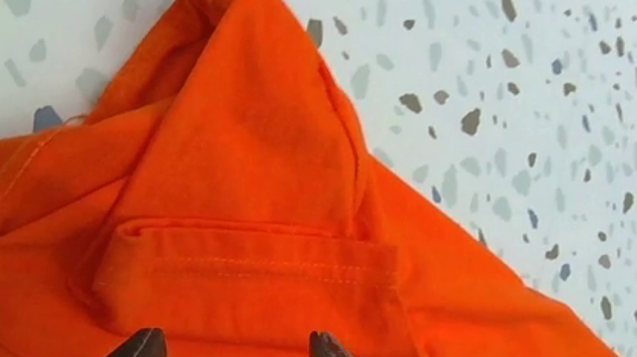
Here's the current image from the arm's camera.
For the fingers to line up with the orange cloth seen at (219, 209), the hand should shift 0.011m to the left.
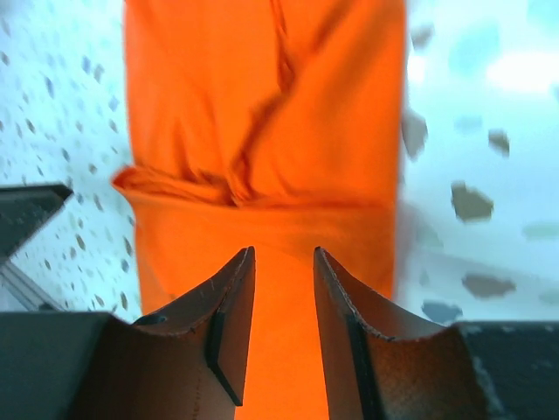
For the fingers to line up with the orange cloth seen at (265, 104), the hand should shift 0.011m to the left.
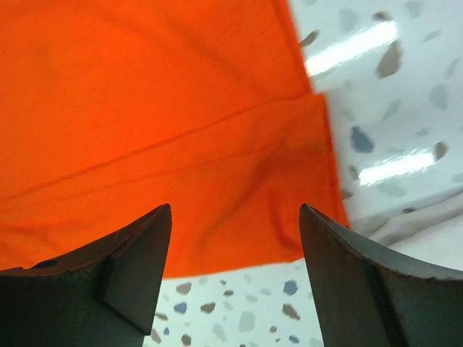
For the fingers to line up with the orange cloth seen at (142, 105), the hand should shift 0.079m to the left.
